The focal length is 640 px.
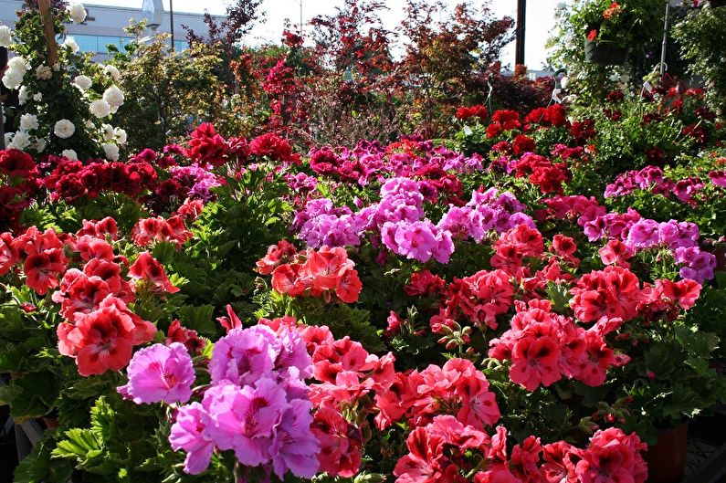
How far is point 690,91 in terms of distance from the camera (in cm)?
852

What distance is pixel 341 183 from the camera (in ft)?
14.2

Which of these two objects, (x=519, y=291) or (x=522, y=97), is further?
(x=522, y=97)

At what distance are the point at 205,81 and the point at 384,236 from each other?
740 cm

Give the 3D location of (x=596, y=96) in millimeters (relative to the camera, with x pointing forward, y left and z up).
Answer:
(10195, -3701, 2299)

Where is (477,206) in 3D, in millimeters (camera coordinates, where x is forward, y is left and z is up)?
(3082, -546, 166)

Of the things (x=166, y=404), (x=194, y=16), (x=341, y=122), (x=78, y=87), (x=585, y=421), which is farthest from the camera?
(x=194, y=16)

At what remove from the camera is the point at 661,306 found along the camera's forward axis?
85.0 inches

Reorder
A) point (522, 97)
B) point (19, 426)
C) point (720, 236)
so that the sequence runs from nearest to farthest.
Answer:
1. point (19, 426)
2. point (720, 236)
3. point (522, 97)

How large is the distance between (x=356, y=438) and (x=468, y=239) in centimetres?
195

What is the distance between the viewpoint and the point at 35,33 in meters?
6.08

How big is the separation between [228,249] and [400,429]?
1.38 metres

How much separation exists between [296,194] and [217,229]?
0.82 meters

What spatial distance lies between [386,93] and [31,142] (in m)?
5.33

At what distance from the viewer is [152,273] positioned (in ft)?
6.16

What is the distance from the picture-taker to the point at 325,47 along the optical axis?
35.9 feet

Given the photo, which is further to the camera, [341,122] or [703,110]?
[341,122]

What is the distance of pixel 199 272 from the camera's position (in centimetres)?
252

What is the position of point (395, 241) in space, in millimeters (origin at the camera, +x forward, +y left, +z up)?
(2525, -129, 0)

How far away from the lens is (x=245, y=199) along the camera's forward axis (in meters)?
3.08

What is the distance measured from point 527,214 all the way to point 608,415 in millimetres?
2433

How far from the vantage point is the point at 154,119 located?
9.05 metres

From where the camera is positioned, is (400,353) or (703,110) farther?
(703,110)
